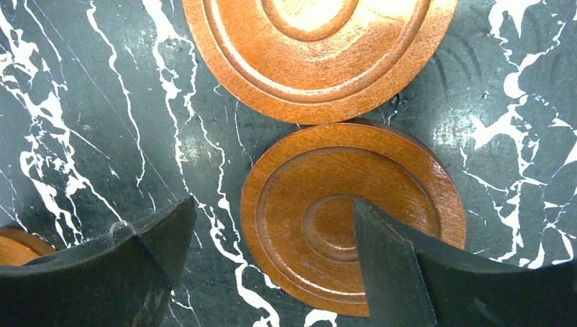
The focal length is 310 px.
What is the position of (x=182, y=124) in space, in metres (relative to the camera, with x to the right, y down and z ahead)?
(-0.058, -0.021, 0.170)

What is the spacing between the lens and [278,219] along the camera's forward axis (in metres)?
0.164

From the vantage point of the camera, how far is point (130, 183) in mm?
195

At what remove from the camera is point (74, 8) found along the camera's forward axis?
0.162 meters

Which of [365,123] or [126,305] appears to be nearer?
[126,305]

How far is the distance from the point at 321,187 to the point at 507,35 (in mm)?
96

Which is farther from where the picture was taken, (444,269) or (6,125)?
(6,125)

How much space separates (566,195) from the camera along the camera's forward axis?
0.131 m

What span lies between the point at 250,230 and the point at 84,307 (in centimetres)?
10.5

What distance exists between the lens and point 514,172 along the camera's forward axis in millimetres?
134

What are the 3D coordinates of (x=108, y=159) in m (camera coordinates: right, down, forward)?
(-0.112, -0.002, 0.193)

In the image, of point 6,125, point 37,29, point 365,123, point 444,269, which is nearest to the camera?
point 444,269

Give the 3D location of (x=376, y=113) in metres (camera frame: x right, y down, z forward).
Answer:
(0.040, -0.022, 0.140)

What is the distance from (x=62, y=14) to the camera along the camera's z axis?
0.165 metres

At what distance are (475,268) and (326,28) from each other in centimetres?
10.1

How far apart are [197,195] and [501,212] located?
0.157 metres

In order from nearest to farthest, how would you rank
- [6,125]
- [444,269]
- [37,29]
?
[444,269] → [37,29] → [6,125]

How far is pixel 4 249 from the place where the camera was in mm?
247

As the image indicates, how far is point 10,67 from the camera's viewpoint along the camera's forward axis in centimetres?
18.8

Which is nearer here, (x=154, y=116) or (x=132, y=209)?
(x=154, y=116)

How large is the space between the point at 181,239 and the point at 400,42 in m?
0.118

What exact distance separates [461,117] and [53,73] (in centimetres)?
21.8

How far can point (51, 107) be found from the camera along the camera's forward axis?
0.624ft
